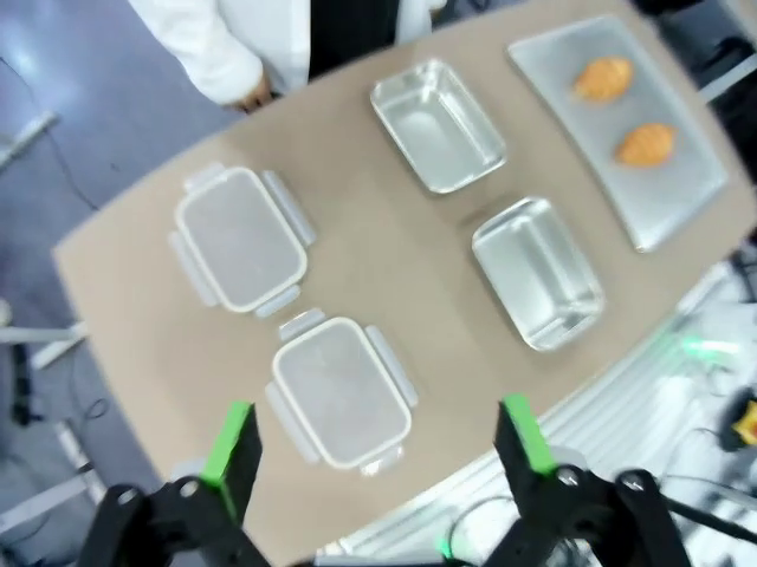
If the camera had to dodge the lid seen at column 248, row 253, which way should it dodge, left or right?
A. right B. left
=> A
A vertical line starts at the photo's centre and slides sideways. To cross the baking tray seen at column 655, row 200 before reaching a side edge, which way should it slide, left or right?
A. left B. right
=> B
